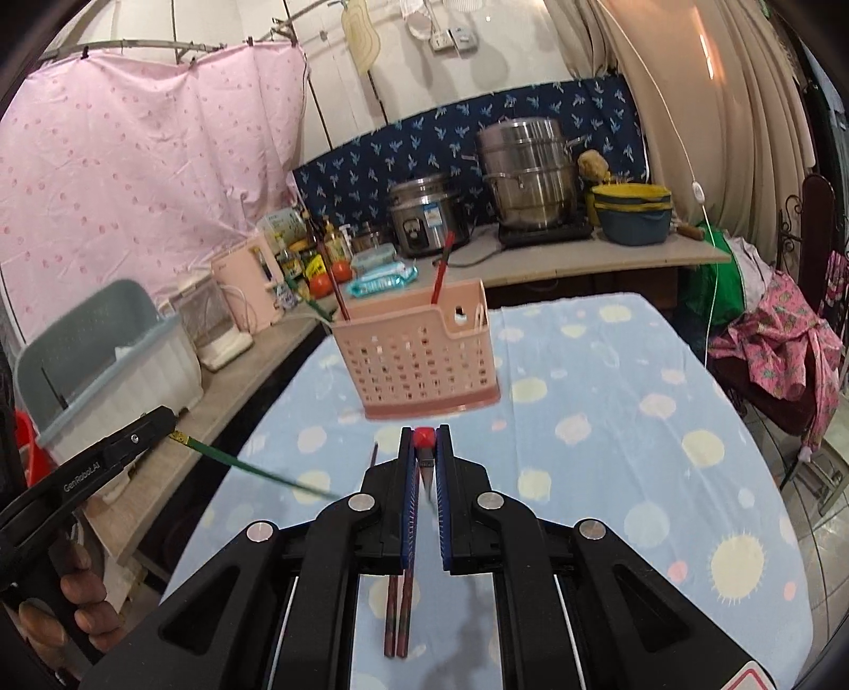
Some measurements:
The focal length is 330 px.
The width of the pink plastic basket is 177 millimeters.
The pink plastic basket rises 142 millimeters from the table.
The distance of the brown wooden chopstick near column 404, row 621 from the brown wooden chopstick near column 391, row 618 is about 12 millimeters.
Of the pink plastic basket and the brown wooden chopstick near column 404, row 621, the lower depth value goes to the brown wooden chopstick.
